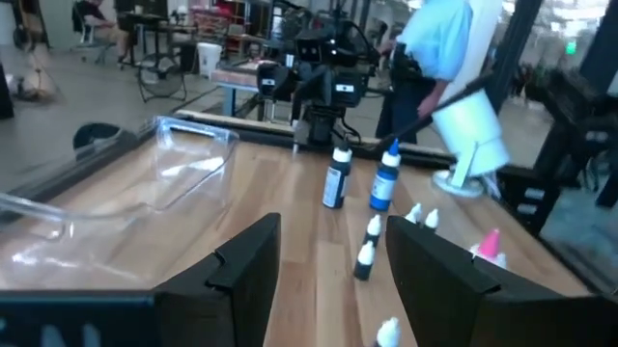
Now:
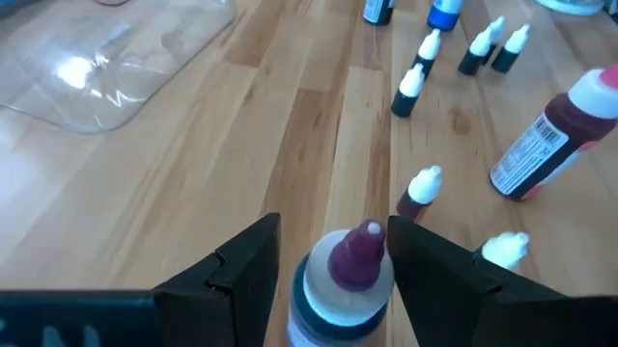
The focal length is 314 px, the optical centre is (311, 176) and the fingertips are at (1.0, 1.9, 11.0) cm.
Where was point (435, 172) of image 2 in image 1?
[394, 322]
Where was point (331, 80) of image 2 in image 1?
[306, 253]
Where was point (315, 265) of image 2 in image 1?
out of view
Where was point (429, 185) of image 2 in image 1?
[392, 333]
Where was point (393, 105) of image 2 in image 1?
[355, 272]
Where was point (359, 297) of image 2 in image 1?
out of view
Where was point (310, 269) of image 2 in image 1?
out of view
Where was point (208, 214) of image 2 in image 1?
out of view
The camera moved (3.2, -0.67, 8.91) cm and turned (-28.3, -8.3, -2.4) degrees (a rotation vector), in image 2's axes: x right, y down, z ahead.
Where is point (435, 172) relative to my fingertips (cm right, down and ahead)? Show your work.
Same point in image 1: (394, 322)
Lens distortion: small
Without the rotation = (394, 322) rotated by (28.3, 8.3, 2.4) degrees = (432, 164)
Parallax in y = 164 − 172 = -8 px, too small to triangulate
Depth by eye ≈ 19.0 cm
Right of the camera = (x − centre x) × depth / focal length = (435 − 311) × 19.0 / 314 = 7.5 cm
Down from the camera = (y − centre y) × depth / focal length = (172 − 176) × 19.0 / 314 = -0.2 cm
Offset = (right, down, depth) − fingertips = (7.5, -0.2, 19.0) − (1.0, 1.9, 11.0) = (6.5, -2.1, 8.0) cm
Between the fingers? no
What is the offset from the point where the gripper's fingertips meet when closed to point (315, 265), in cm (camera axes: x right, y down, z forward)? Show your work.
Same point in image 1: out of view, so can't triangulate
Depth by eye ≈ 9.5 cm
Right of the camera = (x − centre x) × depth / focal length = (315 − 311) × 9.5 / 314 = 0.1 cm
Down from the camera = (y − centre y) × depth / focal length = (265 − 176) × 9.5 / 314 = 2.7 cm
Offset = (right, down, depth) − fingertips = (0.1, 2.7, 9.5) − (1.0, 1.9, 11.0) = (-0.9, 0.8, -1.5) cm
Between the fingers? yes
